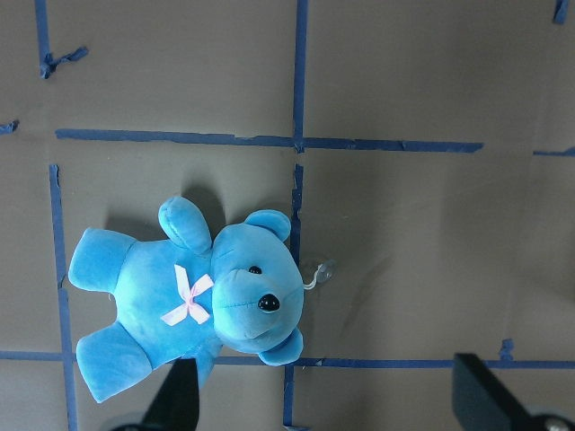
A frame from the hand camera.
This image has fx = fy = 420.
Depth reading at the spot at column 328, row 298?
44.5 cm.

Checking: how far is the spot at column 411, row 225 from my camera right now?
43.0 cm.

Where along the depth axis is the spot at column 277, row 128, counting from the camera?
40.8 cm.

Could you estimate how far the spot at column 447, row 307 is from the camera?
45.0 cm.

Please determine how far apart the spot at column 211, row 191 and the spot at column 411, row 225 are.
20.7 cm.

